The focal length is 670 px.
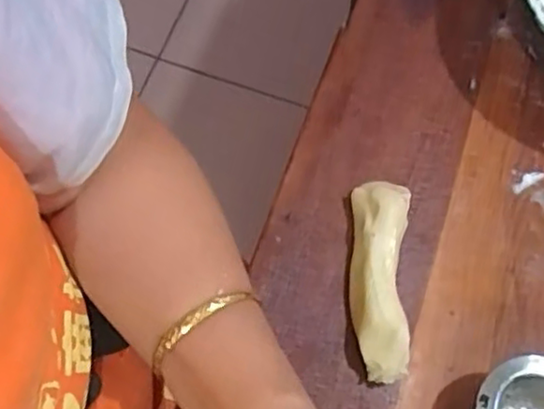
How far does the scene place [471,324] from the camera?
466mm

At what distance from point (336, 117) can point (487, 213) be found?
0.436 ft

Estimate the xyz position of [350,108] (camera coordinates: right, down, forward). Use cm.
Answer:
(6.1, -7.4, 51.9)

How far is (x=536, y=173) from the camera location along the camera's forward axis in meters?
0.513

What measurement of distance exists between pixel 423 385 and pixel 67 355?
24.0 centimetres

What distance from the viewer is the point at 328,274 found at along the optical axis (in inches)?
18.64

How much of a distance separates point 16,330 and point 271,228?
265 millimetres

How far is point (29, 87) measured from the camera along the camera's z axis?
24.7 cm

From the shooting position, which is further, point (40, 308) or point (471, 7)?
point (471, 7)

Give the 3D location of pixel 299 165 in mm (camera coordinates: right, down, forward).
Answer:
(20, -29, 501)

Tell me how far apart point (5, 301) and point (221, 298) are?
0.122m

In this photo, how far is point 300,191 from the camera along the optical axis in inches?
19.51

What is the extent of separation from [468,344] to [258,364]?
0.211m

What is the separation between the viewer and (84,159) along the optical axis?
304mm

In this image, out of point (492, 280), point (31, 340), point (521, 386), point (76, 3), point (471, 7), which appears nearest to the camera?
point (31, 340)

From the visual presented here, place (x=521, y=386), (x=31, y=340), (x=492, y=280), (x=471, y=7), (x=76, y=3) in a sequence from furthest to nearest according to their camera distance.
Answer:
(x=471, y=7) > (x=492, y=280) > (x=521, y=386) > (x=76, y=3) > (x=31, y=340)

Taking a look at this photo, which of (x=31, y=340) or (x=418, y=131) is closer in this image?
(x=31, y=340)

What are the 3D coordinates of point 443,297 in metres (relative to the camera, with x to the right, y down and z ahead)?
(0.120, 0.065, 0.472)

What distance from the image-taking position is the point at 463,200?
505 millimetres

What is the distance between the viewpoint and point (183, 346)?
31.6 centimetres

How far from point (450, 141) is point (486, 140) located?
27mm

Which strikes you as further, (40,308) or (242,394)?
(242,394)

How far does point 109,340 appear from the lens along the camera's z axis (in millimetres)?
388
